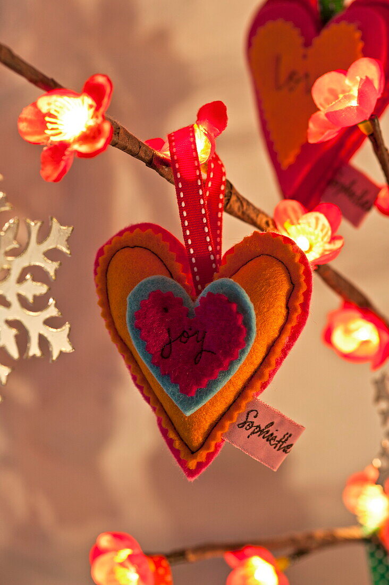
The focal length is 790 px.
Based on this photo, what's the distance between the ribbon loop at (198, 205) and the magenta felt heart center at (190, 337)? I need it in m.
0.048 m.

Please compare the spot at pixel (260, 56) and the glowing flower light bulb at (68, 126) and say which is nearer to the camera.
The glowing flower light bulb at (68, 126).

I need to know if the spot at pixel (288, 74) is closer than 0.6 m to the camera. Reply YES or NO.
YES.

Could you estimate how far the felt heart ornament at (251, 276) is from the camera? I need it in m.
0.279 m.

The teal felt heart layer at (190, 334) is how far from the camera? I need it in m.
0.281 m.

